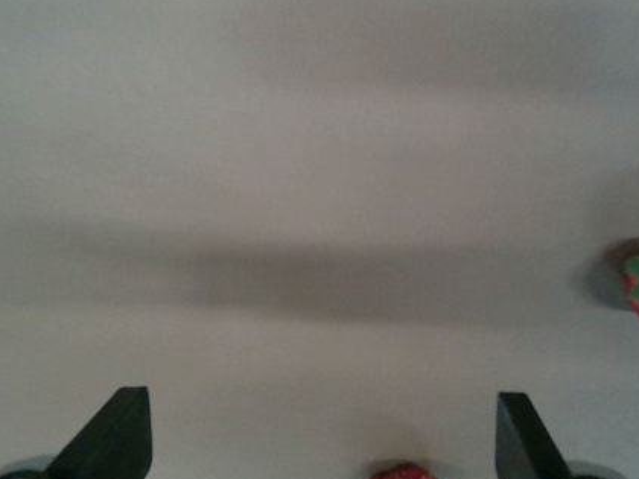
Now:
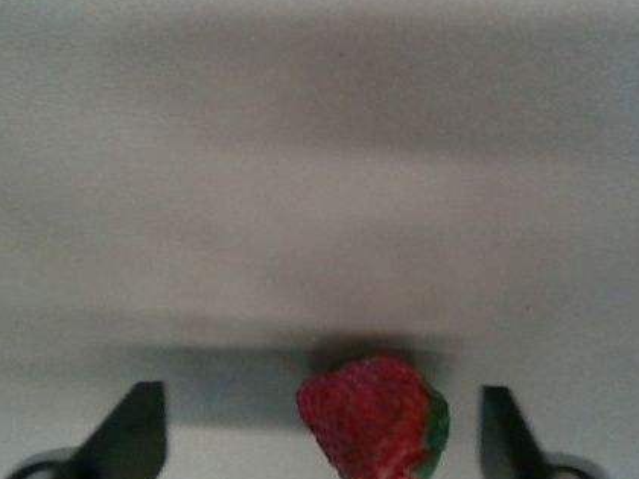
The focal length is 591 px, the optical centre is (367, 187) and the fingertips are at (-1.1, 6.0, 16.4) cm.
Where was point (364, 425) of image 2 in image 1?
out of view
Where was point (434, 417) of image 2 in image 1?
out of view
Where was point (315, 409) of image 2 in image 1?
out of view
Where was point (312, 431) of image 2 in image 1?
out of view
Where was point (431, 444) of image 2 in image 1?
out of view
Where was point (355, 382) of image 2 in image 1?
out of view
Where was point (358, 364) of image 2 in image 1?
[397, 474]
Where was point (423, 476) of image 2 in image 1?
out of view
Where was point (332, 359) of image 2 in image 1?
[381, 469]
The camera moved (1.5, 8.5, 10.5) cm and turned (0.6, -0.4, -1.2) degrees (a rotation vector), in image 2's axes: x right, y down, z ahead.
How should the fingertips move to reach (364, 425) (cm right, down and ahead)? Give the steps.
Same point in image 1: out of view, so can't triangulate
Estimated depth ≈ 14.2 cm
Right of the camera = (x − centre x) × depth ÷ focal length = (364 − 367) × 14.2 ÷ 591 = -0.1 cm
Down from the camera = (y − centre y) × depth ÷ focal length = (425 − 187) × 14.2 ÷ 591 = 5.7 cm
From the fingertips = (right, down, depth) − fingertips = (-0.1, 5.7, 14.2) − (-1.1, 6.0, 16.4) = (1.0, -0.3, -2.2) cm
Between the fingers? yes
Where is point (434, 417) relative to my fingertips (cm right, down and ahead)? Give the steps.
Same point in image 1: out of view, so can't triangulate
Estimated depth ≈ 14.7 cm
Right of the camera = (x − centre x) × depth ÷ focal length = (434 − 367) × 14.7 ÷ 591 = 1.7 cm
Down from the camera = (y − centre y) × depth ÷ focal length = (417 − 187) × 14.7 ÷ 591 = 5.7 cm
From the fingertips = (right, down, depth) − fingertips = (1.7, 5.7, 14.7) − (-1.1, 6.0, 16.4) = (2.8, -0.3, -1.7) cm
Between the fingers? maybe
